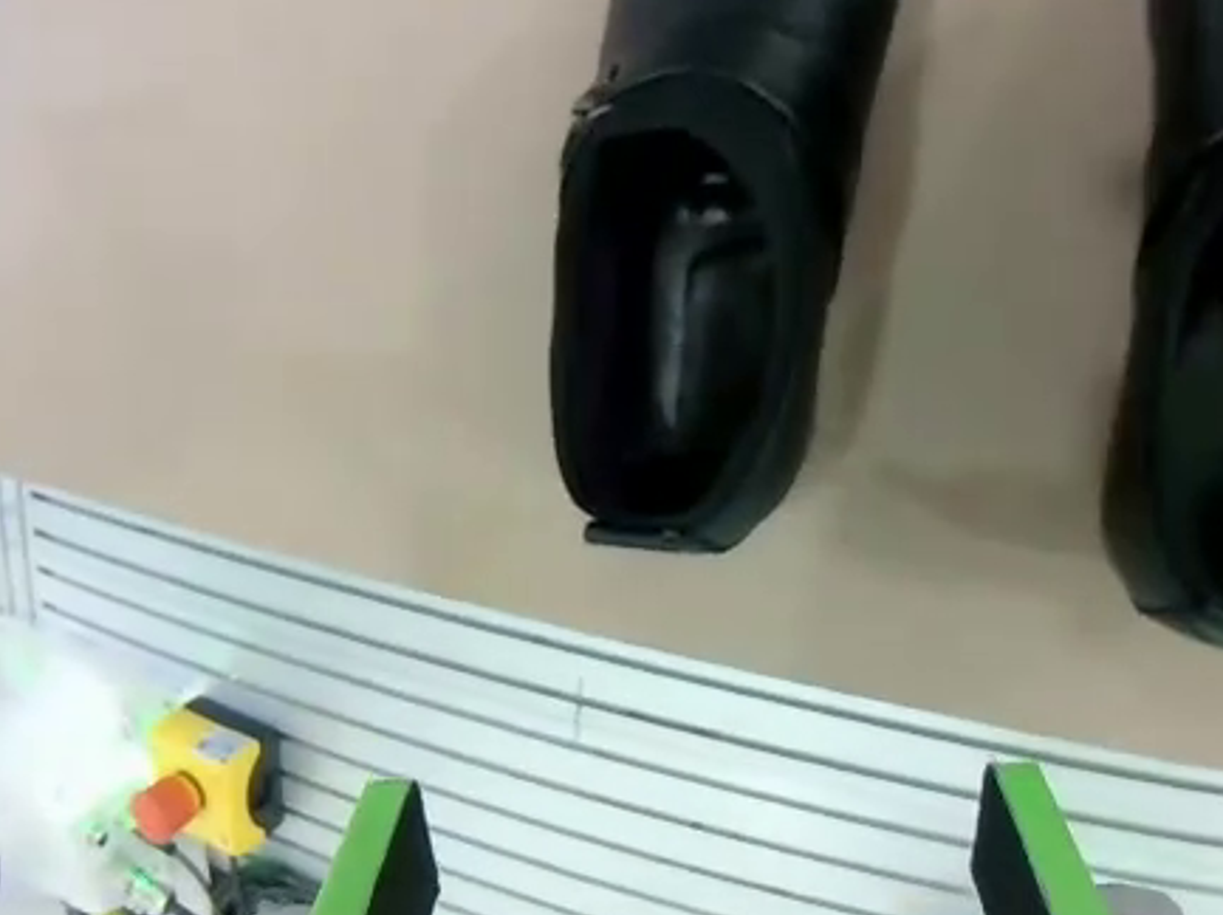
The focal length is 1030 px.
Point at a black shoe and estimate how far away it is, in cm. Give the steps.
Location: (710, 156)
Edges: (567, 137), (850, 194)
Size in the image = √((850 − 567)² + (194 − 137)²) = 289 px
Actual size ≈ 7.3 cm
Distance from the camera = focal length × actual size / size in the image = 1030 × 7.3 / 289 = 26.0 cm
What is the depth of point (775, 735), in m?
0.525
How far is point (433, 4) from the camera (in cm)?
33.5
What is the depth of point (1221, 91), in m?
0.207
